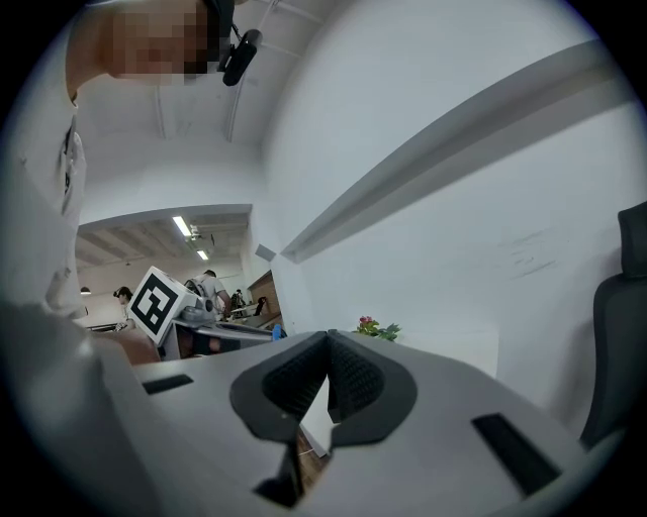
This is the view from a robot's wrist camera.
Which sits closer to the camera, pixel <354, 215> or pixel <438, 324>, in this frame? pixel <438, 324>
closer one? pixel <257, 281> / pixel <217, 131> pixel <217, 131>
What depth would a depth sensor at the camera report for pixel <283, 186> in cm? 123.2 cm
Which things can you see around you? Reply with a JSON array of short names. ["gripper jaws", "person with blurred face", "box with black-and-white marker", "plant with pinkish-red flowers", "black chair", "white wall", "ceiling lights", "people in the background"]
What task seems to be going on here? It isn't clear: someone is close to the gripper, but its jaws don't seem to be holding anything.
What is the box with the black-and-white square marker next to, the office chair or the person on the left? It is next to the person on the left.
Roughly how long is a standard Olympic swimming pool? 50 metres
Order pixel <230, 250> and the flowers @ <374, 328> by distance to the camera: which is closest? the flowers @ <374, 328>
